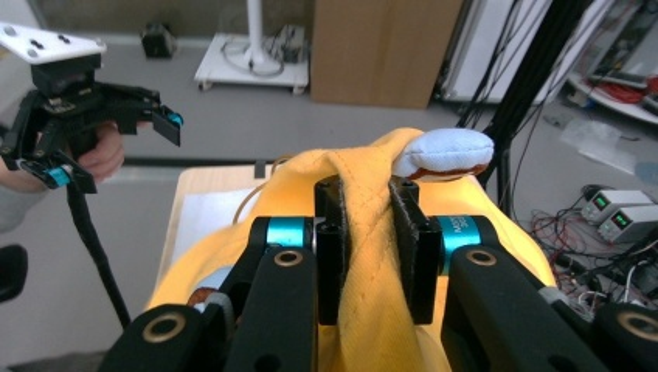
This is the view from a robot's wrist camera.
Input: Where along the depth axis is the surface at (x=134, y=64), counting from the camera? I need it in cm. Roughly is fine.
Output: 220
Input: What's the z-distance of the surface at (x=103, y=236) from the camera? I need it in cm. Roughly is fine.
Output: 127
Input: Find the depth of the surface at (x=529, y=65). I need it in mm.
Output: 1202
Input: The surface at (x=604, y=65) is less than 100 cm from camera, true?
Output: no
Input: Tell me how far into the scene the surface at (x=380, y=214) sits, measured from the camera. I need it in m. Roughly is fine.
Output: 0.09
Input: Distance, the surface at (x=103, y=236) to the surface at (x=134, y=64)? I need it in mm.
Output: 1416
